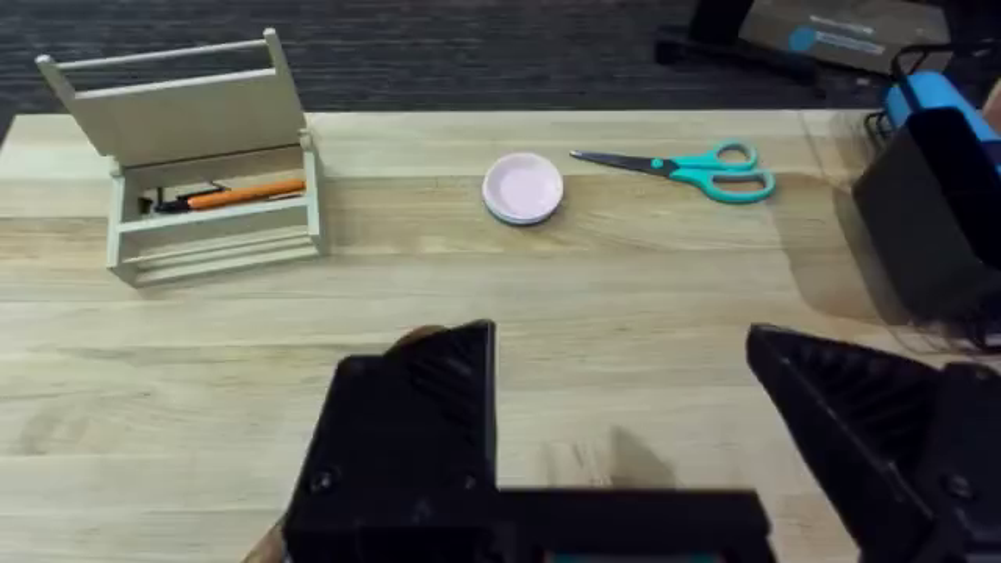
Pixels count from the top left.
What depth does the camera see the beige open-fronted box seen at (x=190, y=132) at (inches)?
about 20.7 in
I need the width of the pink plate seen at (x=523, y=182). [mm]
about 80 mm
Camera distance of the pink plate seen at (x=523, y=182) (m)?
about 0.586 m
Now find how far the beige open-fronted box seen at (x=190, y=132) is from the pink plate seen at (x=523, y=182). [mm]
about 319 mm
